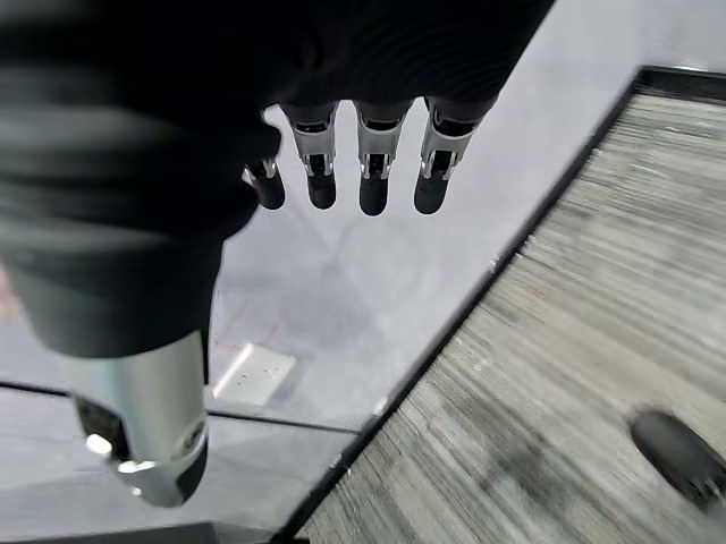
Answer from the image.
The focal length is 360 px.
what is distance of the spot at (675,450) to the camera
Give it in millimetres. 493 millimetres
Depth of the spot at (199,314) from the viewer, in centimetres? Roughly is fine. 7 centimetres
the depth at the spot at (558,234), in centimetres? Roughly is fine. 68 centimetres
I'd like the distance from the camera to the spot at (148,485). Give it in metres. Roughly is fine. 0.09 metres
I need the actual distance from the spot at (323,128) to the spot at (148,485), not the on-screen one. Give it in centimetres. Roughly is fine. 12 centimetres
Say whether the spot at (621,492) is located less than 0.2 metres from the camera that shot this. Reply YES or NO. NO
